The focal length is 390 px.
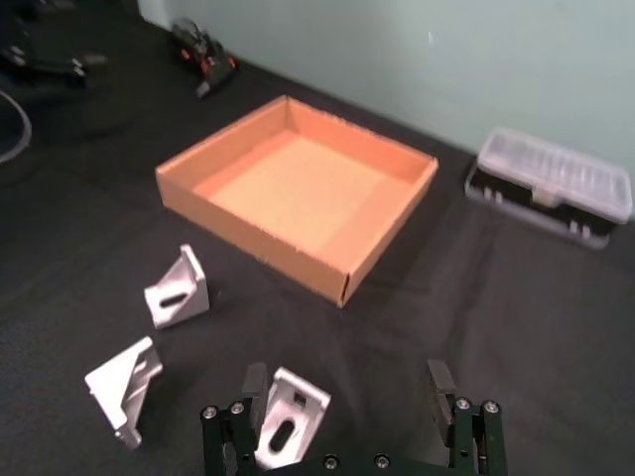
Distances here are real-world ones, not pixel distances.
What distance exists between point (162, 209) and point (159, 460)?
0.219 meters

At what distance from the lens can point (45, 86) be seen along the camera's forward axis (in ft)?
1.622

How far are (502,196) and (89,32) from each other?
67.5 cm

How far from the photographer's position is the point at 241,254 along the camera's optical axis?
341mm

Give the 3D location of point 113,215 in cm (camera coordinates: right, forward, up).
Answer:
(-18.5, 35.4, 2.1)

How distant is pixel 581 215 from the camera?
1.309 ft

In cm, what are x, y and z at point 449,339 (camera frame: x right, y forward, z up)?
(10.6, 30.9, -8.0)

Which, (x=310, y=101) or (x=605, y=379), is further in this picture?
(x=310, y=101)

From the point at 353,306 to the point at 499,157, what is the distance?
0.249 meters

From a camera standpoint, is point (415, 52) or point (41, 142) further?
point (415, 52)

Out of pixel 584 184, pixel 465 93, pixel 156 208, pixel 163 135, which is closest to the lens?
pixel 156 208

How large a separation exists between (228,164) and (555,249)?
1.169 ft

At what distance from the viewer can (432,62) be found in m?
0.744

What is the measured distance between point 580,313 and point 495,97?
50.5 centimetres

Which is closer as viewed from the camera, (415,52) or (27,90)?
(27,90)

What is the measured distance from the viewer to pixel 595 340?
1.071ft

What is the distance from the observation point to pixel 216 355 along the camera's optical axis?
27.5 cm

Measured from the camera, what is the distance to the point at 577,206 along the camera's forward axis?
396mm

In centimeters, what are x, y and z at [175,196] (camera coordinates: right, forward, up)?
(-12.8, 35.3, 3.8)

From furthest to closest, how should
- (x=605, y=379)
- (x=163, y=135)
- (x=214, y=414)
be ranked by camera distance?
(x=163, y=135) → (x=605, y=379) → (x=214, y=414)

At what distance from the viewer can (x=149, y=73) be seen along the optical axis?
55.8 cm

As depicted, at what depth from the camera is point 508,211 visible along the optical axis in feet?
1.423

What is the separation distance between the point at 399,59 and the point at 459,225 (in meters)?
0.501
